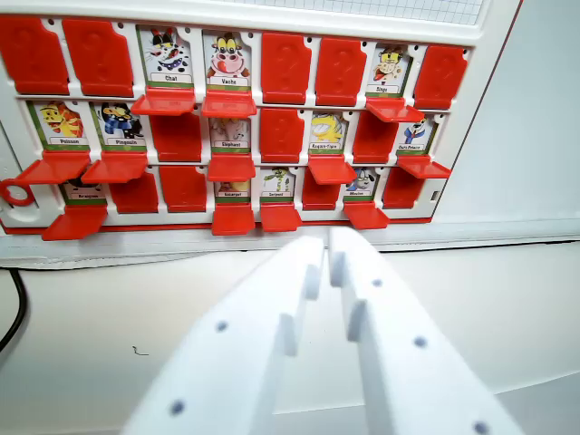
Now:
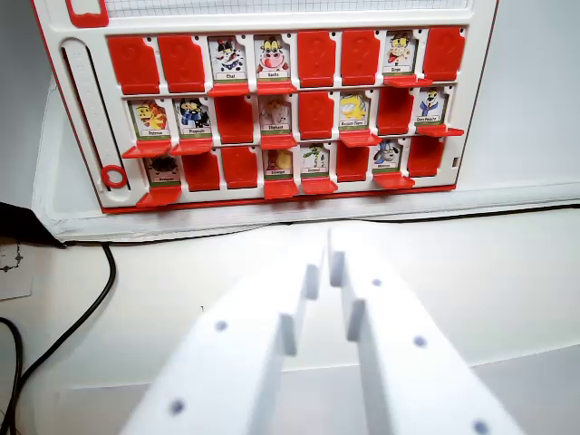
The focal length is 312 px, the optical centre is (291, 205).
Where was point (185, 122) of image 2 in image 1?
[110, 131]
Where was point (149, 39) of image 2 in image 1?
[52, 22]
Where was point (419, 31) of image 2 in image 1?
[415, 47]
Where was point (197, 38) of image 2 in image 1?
[121, 26]
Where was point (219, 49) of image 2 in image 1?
[155, 42]
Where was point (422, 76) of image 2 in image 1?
[412, 102]
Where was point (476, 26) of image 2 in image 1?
[482, 49]
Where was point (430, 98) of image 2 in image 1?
[416, 125]
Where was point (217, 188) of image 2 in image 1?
[155, 210]
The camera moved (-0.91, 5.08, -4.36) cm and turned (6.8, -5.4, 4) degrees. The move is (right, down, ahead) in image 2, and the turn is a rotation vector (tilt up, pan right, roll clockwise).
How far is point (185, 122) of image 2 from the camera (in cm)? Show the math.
Match in image 1: (110, 131)
Lens distortion: small
Without the rotation = (110, 131) rotated by (-6.8, 5.4, -4) degrees = (147, 183)
Shift in y = 183 - 122 = 61 px
Pixels from centre = 183 - 205 = -22 px
Depth = (focal length * move down - pixels from centre * move ahead) / shift = (312 * 5.08 - (-22) * (-4.36)) / 61 = (1584.96 - 95.92) / 61 = 1489.04 / 61 = 24.4 cm
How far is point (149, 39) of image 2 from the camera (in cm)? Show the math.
Match in image 1: (52, 22)
Lens distortion: small
Without the rotation = (52, 22) rotated by (-6.8, 5.4, -4) degrees = (97, 92)
Shift in y = 92 - 39 = 53 px
Pixels from centre = 92 - 205 = -113 px
Depth = (focal length * move down - pixels from centre * move ahead) / shift = (312 * 5.08 - (-113) * (-4.36)) / 53 = (1584.96 - 492.68) / 53 = 1092.28 / 53 = 20.6 cm
